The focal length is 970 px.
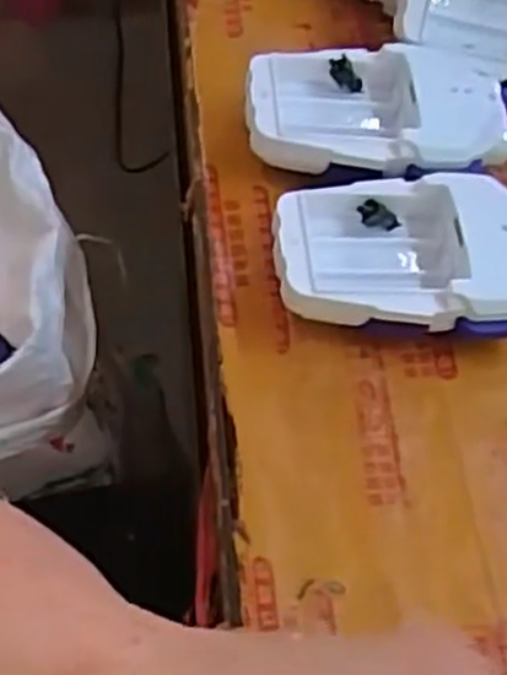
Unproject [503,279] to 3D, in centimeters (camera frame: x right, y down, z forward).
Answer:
(9.2, -2.2, 35.6)

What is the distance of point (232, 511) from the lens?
0.322 m

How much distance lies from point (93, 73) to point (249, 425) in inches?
49.45

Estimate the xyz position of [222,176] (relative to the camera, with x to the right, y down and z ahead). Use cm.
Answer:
(-1.3, -6.9, 40.9)

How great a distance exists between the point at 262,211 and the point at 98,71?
1.174 metres

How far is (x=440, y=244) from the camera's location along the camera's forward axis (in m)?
0.376

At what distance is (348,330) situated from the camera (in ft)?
1.224

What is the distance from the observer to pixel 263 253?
1.295 feet

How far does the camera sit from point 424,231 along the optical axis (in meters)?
0.382

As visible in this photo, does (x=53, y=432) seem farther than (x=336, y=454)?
Yes

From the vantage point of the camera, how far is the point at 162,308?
1149mm

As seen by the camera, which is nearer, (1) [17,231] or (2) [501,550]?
(2) [501,550]

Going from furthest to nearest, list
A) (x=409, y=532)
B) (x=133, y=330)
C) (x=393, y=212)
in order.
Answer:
(x=133, y=330), (x=393, y=212), (x=409, y=532)

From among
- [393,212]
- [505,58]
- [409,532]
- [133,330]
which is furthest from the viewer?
[133,330]

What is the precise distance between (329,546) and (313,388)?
0.061m

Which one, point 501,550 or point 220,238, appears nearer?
point 501,550

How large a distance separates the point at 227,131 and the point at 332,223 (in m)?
0.075

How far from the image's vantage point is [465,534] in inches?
13.39

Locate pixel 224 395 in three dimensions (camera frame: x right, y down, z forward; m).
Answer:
(-0.011, 0.021, 0.352)

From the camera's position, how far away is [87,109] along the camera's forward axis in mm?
1548

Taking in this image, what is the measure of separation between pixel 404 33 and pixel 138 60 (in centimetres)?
111.2

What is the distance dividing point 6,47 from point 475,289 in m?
1.297

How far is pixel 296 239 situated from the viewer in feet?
1.202
